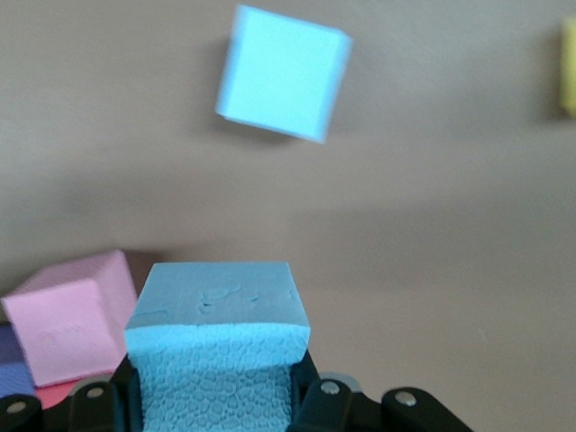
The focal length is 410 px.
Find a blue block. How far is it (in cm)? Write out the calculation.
Position in the image: (285, 63)
Edges: (268, 128), (296, 19)
Apparent span = √((296 − 268)² + (128 − 19)²) = 113 px
Real span ≈ 5.9 cm
Depth = focal length × real span / apparent span = 410 × 5.9 / 113 = 21.4 cm
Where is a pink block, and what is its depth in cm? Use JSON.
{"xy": [69, 313], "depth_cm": 25.2}
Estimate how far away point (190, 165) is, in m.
0.293
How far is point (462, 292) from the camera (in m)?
0.315
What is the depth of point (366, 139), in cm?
29.2
